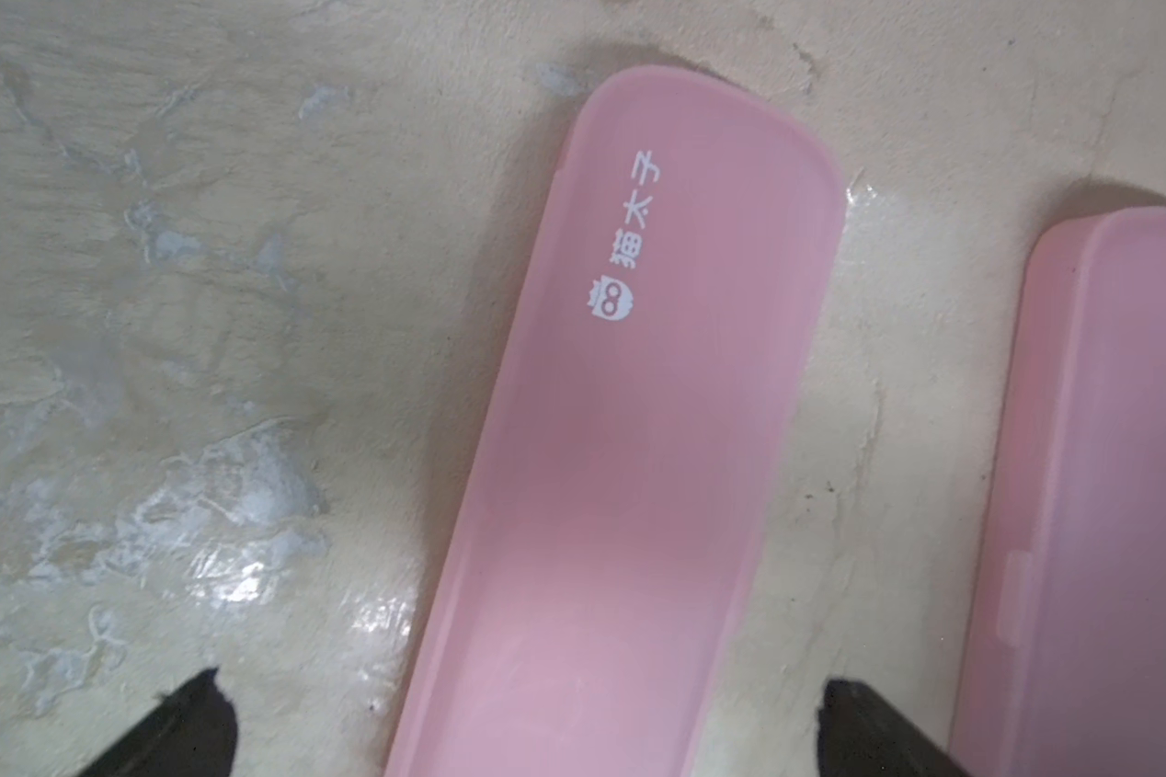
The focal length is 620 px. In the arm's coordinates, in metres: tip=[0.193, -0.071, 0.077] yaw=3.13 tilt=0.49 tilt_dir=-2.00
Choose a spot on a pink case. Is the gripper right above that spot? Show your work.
Pink case: pixel (605, 543)
Spot straight below the gripper: (493, 590)
Offset right in the image ≈ 0.027 m
Offset up in the image ≈ 0.009 m
Image right, in the arm's axes = (cos(yaw), sin(yaw)) = (cos(3.13), sin(3.13)) = (-1.000, 0.012)
Image up, in the arm's axes = (-sin(yaw), cos(yaw)) = (-0.012, -1.000)
Move = offset right × image right + offset up × image up = 0.027 × (-1.000, 0.012) + 0.009 × (-0.012, -1.000) = (-0.027, -0.009) m
Goal = tip + move = (0.193, -0.071) + (-0.027, -0.009) = (0.166, -0.080) m
Distance to move = √((-0.027)² + (-0.009)²) = 0.028 m
Lined up (within 0.02 m)? 0.028 ≥ 0.02, so no
